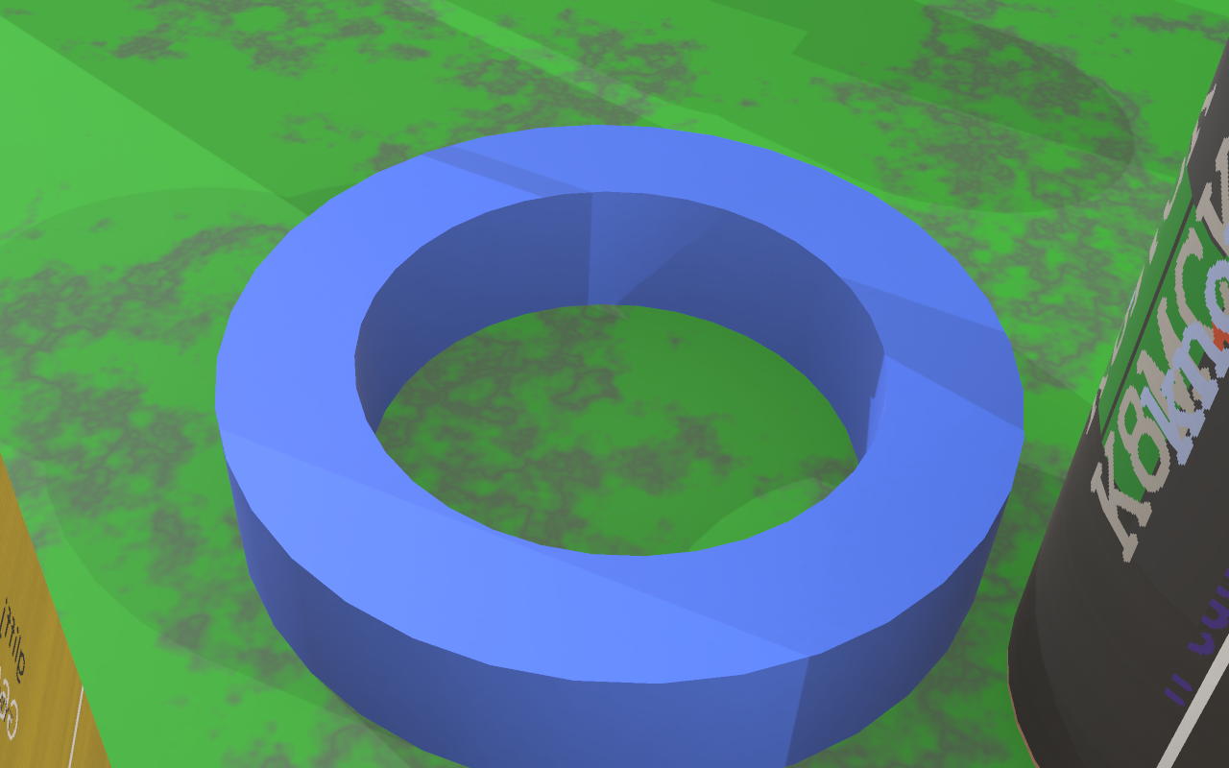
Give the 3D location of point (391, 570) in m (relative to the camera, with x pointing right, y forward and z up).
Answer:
(-0.027, 0.183, -0.023)

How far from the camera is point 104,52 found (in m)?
0.31

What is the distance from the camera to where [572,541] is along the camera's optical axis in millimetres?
219

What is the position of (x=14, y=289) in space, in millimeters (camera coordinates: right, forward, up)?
(-102, 254, 16)

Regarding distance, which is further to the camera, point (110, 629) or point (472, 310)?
point (472, 310)

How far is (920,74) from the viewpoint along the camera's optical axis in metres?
0.32

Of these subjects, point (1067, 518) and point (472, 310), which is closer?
point (1067, 518)

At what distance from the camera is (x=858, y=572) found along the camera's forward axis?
0.19m

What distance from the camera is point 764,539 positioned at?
18.9 centimetres

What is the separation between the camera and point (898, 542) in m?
0.19

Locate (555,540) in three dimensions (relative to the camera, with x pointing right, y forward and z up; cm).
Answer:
(-0.9, 21.9, -2.3)

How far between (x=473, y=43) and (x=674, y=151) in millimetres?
85

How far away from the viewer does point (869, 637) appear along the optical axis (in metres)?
0.18

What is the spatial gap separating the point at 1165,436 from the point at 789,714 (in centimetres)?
6.0

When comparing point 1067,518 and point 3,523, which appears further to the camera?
point 1067,518

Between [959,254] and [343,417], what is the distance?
0.410 feet

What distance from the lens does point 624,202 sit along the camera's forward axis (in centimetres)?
24.2

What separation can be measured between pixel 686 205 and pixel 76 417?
102 millimetres

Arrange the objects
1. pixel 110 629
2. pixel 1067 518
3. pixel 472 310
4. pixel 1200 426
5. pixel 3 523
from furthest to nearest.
pixel 472 310, pixel 110 629, pixel 1067 518, pixel 1200 426, pixel 3 523

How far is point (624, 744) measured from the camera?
0.18 meters

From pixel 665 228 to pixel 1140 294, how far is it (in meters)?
0.10

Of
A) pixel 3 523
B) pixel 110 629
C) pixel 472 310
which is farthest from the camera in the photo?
pixel 472 310
